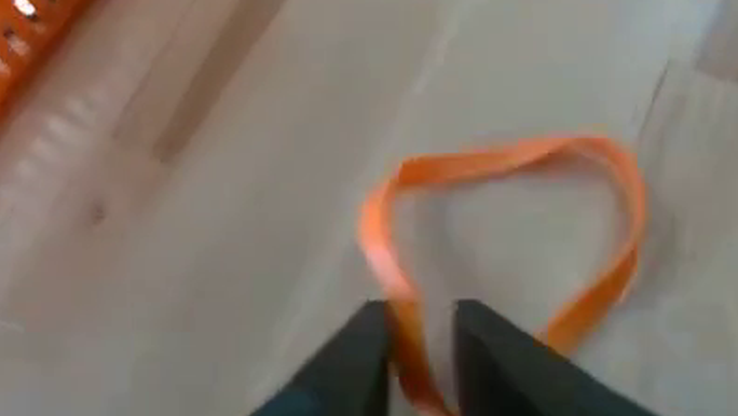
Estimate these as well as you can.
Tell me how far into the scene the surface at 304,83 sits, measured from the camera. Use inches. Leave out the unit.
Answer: 5.6
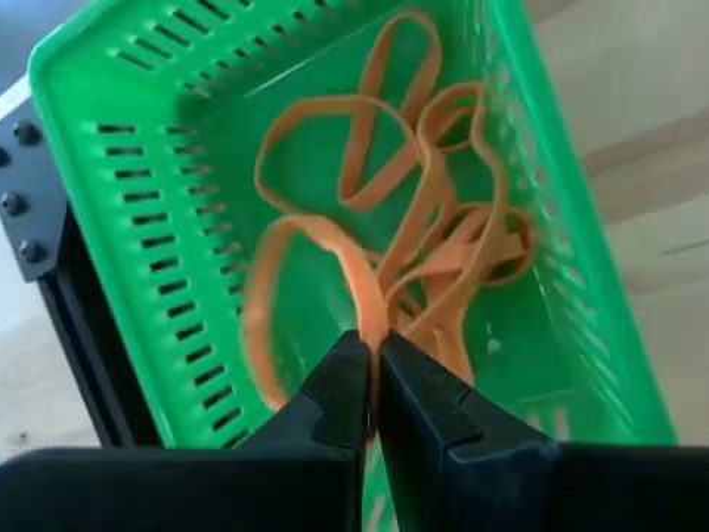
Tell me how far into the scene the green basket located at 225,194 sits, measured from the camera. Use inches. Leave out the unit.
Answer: 6.4
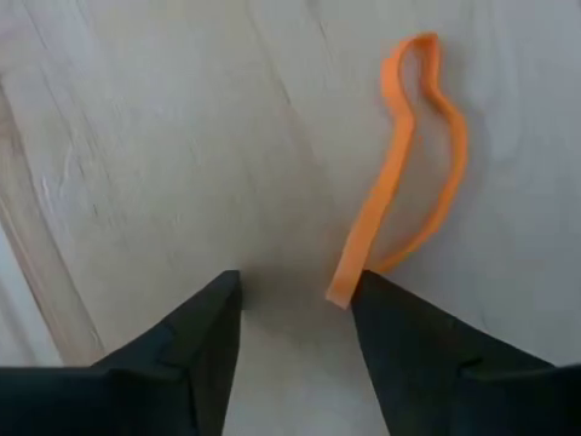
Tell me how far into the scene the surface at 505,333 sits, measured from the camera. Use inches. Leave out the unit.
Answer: 4.5
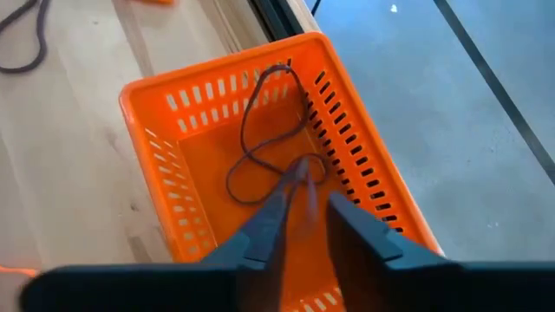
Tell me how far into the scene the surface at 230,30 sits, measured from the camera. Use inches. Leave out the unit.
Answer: 8.4
